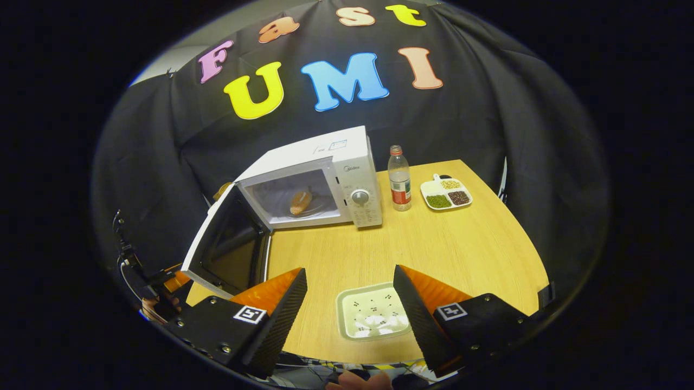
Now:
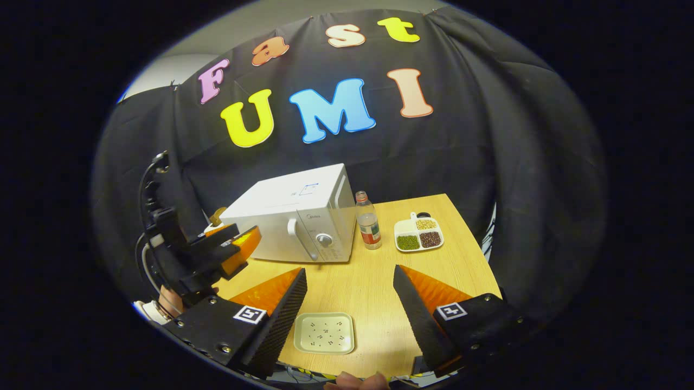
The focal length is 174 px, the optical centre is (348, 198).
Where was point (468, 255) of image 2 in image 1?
[497, 212]
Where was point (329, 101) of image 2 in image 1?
[343, 71]
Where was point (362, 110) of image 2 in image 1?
[376, 80]
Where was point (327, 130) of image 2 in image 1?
[341, 98]
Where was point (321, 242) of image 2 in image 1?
[356, 200]
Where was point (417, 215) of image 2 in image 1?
[440, 177]
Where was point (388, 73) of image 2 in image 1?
[399, 50]
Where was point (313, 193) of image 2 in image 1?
[345, 146]
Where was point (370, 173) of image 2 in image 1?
[385, 140]
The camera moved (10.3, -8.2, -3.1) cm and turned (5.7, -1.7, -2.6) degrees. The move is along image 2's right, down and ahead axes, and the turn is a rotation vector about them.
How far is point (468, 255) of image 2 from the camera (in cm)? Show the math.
In image 1: (497, 212)
Lens distortion: too large to triangulate
Estimated depth ≈ 38.4 cm
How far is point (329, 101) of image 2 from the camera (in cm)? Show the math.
In image 1: (343, 71)
Lens distortion: too large to triangulate
Estimated depth ≈ 64.6 cm
